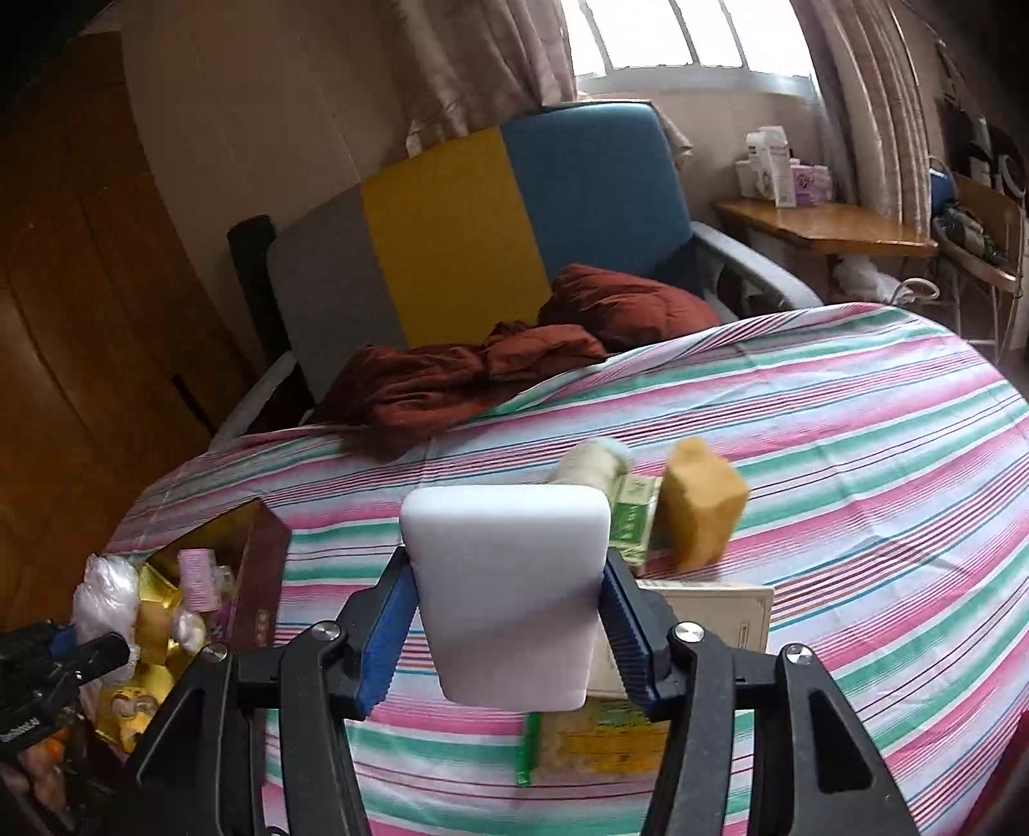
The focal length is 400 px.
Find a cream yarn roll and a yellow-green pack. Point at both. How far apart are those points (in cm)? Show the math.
Cream yarn roll: at (589, 467), depth ≈ 26.5 cm
Yellow-green pack: at (599, 740), depth ≈ 15.2 cm
Gap in the image plane ≈ 13.1 cm
Depth gap = 26.5 - 15.2 = 11.3 cm
Total distance = √(gap in the image plane² + depth gap²) = √(13.1² + 11.3²) = 17.3 cm
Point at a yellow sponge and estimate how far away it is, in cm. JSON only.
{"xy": [701, 508], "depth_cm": 19.5}
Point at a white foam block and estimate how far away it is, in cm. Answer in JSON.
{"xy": [509, 586], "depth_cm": 10.6}
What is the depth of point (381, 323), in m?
0.95
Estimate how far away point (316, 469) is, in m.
0.45
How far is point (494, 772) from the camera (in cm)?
16.5
